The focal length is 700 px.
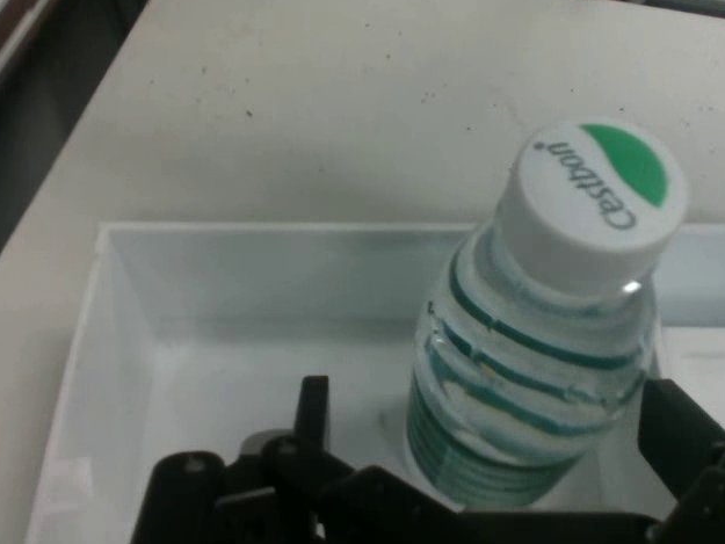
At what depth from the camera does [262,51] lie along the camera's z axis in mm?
450

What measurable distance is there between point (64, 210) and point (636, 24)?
1.247 feet

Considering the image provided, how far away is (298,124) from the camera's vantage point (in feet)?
1.369

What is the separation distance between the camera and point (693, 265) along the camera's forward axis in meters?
0.302

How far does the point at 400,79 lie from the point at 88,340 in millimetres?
265

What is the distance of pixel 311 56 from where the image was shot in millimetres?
448

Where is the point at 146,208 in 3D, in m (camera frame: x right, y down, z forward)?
(-0.117, -0.035, 0.382)

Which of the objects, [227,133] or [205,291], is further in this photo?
[227,133]

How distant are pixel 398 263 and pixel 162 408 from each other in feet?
0.401

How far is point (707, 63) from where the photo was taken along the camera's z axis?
0.448 m

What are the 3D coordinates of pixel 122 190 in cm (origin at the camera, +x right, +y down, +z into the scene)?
(-13.1, -4.5, 38.7)

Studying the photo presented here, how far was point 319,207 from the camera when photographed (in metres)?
0.384

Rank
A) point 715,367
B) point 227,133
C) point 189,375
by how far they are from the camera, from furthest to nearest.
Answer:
point 227,133
point 189,375
point 715,367

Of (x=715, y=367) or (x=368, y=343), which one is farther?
(x=368, y=343)

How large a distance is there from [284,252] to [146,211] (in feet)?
0.417

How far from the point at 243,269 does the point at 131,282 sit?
0.046 metres

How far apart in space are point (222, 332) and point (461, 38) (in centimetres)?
26.0

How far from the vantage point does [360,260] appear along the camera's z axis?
0.956 ft

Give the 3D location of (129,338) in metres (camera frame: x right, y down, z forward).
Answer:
(-0.096, 0.027, 0.291)

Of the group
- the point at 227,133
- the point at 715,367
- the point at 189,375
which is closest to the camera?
the point at 715,367

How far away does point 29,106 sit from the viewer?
22.01 inches

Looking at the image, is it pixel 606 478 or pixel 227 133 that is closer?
pixel 606 478

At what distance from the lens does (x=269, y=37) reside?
457 mm
